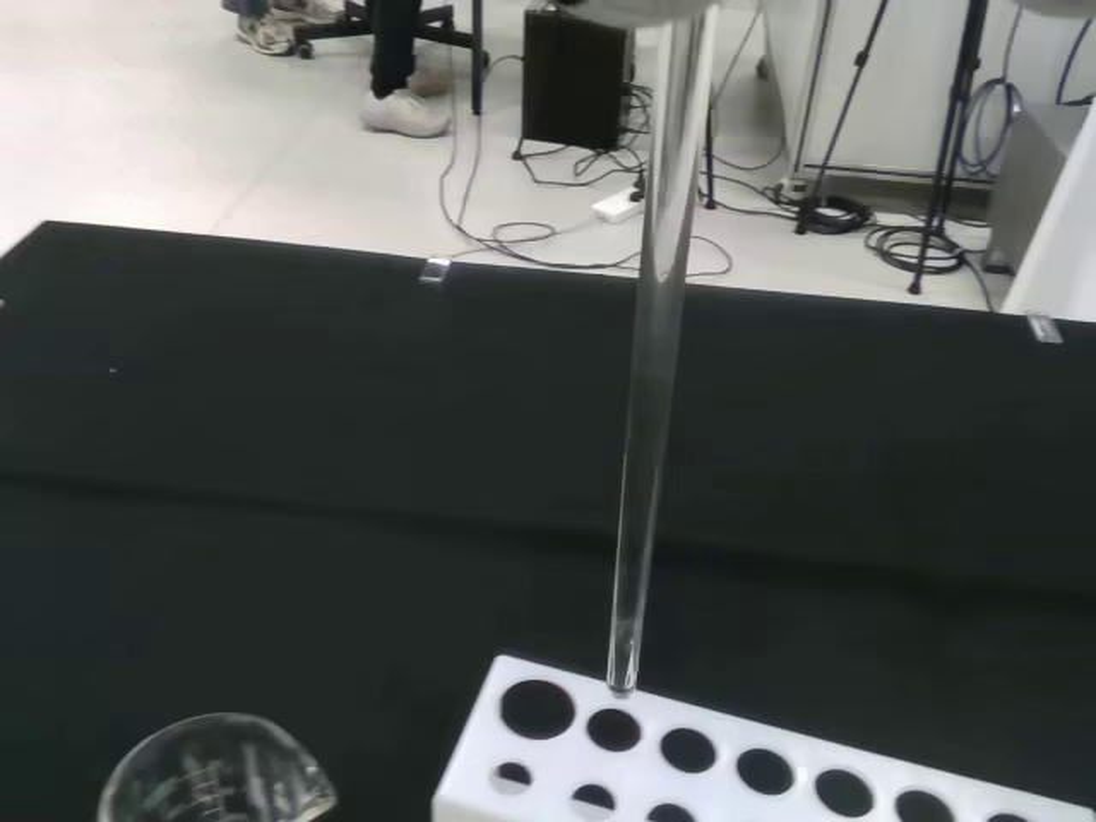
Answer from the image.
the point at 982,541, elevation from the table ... 0.0 centimeters.
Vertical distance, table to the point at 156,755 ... 9.0 centimeters.
